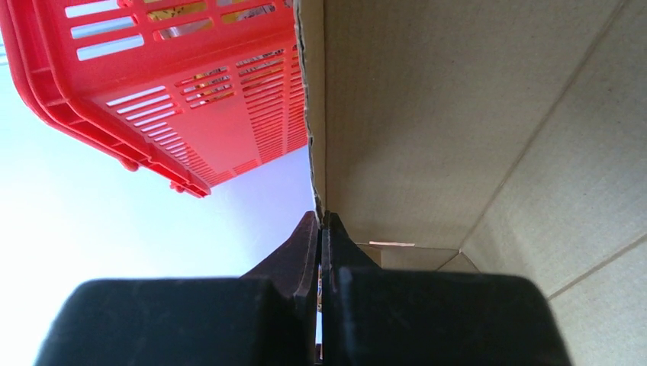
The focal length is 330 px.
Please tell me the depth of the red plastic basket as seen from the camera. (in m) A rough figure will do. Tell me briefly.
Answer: Looks like 0.29m.
